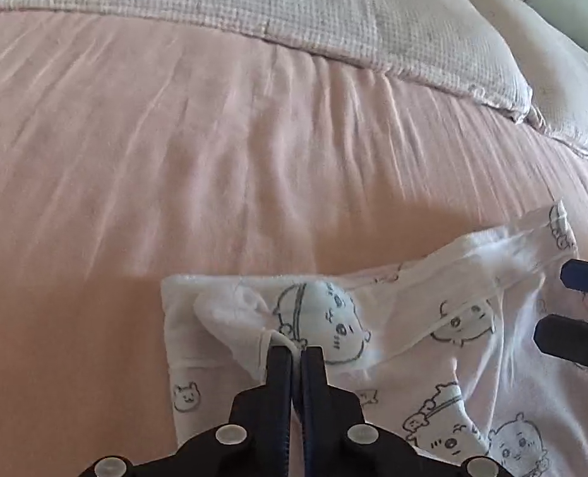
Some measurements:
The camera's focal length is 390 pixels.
Which one's nearer, the spot at (334, 97) or the pink bed sheet seen at (172, 139)?
The nearer to the camera, of the spot at (334, 97) and the pink bed sheet seen at (172, 139), is the pink bed sheet seen at (172, 139).

Guess how far the spot at (75, 100) is from the lens.
From the lens, the spot at (75, 100) is about 189mm away.

If you measured straight from the pink bed sheet seen at (172, 139) to the spot at (356, 428) with a ruler, what would you get?
Between the pink bed sheet seen at (172, 139) and the spot at (356, 428), the distance is 169mm.

How far are the spot at (528, 330) and the spot at (351, 194) from each other?
The segment joining the spot at (528, 330) and the spot at (351, 194) has a length of 131mm.

Using depth, how far is the spot at (334, 97) from the spot at (362, 336)?
Between the spot at (334, 97) and the spot at (362, 336), the distance is 178mm.

